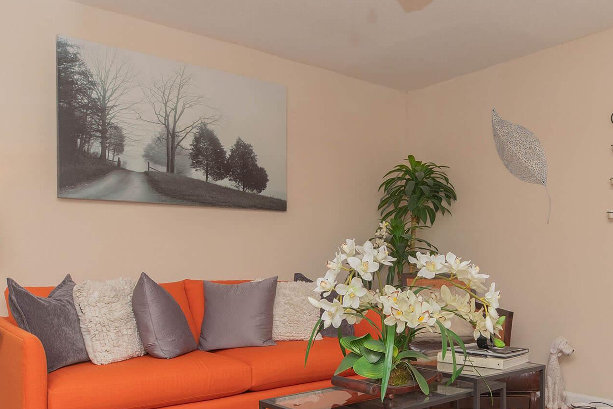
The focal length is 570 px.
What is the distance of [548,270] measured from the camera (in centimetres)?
404

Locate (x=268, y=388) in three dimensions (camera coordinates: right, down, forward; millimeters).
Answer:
(-209, 1059, 3200)

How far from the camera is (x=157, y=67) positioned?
404 cm

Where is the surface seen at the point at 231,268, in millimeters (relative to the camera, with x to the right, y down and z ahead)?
(-540, 492, 4282)

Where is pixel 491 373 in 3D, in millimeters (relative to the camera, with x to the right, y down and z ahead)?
(854, 776, 2460)

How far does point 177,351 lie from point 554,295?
2674mm

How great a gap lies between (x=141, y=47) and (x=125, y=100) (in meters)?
0.39

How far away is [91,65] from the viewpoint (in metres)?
3.81

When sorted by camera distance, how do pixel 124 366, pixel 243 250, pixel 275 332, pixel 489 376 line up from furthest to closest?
pixel 243 250 > pixel 275 332 > pixel 124 366 > pixel 489 376

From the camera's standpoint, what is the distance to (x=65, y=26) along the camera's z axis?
3.77 metres

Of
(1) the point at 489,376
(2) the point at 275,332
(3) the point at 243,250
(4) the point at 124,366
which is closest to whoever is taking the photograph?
(1) the point at 489,376

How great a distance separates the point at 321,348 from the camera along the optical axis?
3.51 metres

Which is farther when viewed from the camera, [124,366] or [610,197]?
[610,197]

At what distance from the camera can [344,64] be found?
477 centimetres

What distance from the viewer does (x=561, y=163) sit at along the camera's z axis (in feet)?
13.2

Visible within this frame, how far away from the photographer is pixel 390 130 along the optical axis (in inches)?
211

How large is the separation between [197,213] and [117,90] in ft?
3.09

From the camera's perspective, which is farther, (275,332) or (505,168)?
(505,168)

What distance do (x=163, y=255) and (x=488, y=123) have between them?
2.75 metres

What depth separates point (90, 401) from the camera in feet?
8.58

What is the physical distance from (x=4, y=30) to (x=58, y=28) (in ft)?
0.95

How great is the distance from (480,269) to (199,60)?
2703mm

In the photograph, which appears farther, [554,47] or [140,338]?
[554,47]
